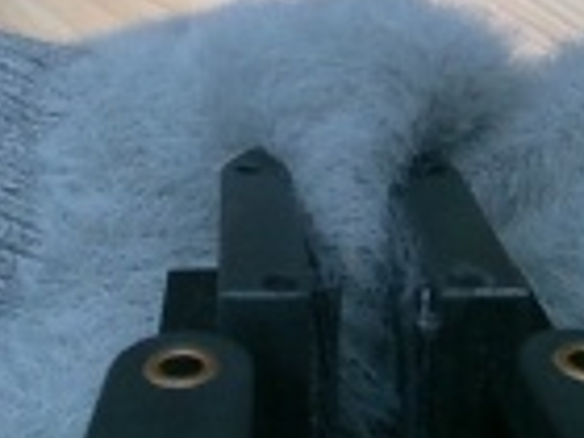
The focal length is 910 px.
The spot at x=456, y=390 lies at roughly 3.0in from the camera.
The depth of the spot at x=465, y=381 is 3.0in.
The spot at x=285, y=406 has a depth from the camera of 3.0in.
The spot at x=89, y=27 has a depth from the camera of 10.0in.
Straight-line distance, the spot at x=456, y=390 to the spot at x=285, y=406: 0.6in.
